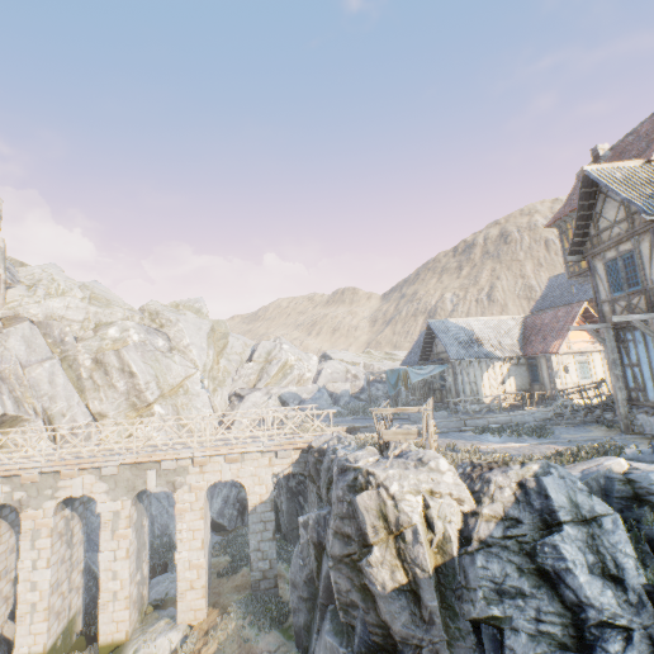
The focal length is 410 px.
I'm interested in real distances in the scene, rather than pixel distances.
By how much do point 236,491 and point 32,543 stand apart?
602 inches

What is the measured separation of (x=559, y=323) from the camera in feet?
90.7

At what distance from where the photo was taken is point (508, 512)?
9.53 metres

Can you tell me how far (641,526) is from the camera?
9.17 m

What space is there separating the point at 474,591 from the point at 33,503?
16.6 metres

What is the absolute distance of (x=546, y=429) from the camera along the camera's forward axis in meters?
17.5

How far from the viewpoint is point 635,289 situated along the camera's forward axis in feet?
49.6

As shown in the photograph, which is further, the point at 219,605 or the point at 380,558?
the point at 219,605

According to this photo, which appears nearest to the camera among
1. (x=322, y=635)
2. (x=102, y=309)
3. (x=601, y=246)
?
(x=322, y=635)

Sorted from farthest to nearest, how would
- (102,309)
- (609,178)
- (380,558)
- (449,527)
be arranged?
(102,309) → (609,178) → (380,558) → (449,527)

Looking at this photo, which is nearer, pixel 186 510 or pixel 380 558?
pixel 380 558

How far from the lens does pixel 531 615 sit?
826 cm

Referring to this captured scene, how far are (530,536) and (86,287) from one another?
40547 mm

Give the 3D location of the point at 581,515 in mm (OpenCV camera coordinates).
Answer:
(5273, 3924, 9212)

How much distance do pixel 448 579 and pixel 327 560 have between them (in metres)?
4.75

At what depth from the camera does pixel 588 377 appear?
1081 inches

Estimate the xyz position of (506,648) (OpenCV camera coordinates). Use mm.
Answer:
(3239, 5885, 8089)

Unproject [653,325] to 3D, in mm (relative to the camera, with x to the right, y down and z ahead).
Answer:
(10507, -112, 14089)

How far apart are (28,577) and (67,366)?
18.1m

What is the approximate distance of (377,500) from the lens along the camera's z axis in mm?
10780

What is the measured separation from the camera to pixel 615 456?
10.5m

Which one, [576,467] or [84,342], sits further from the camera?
[84,342]

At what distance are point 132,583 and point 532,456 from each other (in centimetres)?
1626
